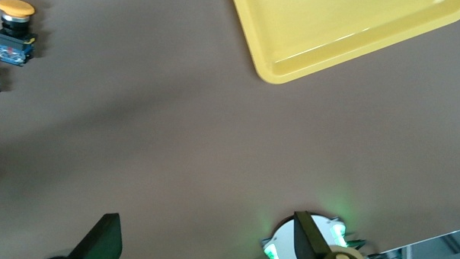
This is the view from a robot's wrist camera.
Operator: Say the yellow-capped button @ x=13, y=7 is blown leftward. Does it drift toward the edge or the middle of the image?
Robot: the edge
Operator: Suppose the yellow-capped button @ x=13, y=7 and a cup placed at the exact middle of the image trade positions. Which way does the cup travel, right or left?
Robot: left
